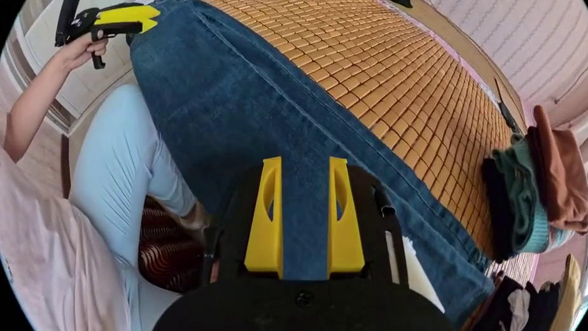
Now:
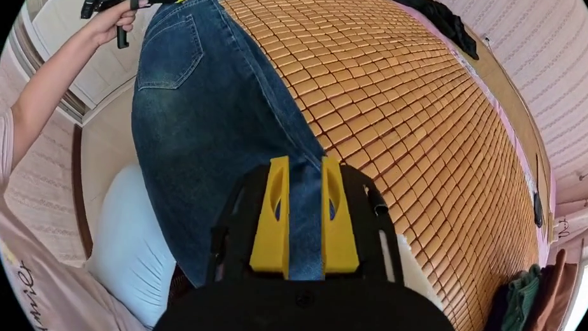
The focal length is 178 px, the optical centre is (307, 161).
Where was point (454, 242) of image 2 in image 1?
[389, 96]
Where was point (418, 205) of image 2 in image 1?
[335, 64]
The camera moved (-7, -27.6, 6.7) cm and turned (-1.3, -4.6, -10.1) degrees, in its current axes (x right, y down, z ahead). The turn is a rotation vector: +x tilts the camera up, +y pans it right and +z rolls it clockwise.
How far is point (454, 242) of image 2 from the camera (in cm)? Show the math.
Same point in image 1: (389, 96)
Lens distortion: too large to triangulate
Depth: about 26.4 cm
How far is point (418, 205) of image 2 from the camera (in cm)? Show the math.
Same point in image 1: (335, 64)
Lens distortion: too large to triangulate
Depth: about 27.2 cm
